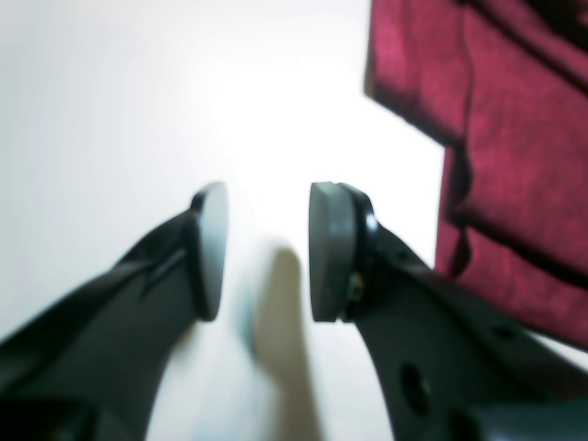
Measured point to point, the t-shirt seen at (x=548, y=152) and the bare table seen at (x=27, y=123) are 9.5 inches apart.
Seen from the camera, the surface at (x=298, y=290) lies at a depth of 5.3 inches.
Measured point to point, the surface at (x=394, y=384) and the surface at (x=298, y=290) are 2.3 inches apart.
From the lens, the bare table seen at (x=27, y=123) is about 5.8 inches away.
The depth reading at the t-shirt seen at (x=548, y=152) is 6.2 inches.
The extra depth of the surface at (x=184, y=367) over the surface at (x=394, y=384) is 1.6 inches.
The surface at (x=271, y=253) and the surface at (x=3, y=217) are 4.6 inches apart.
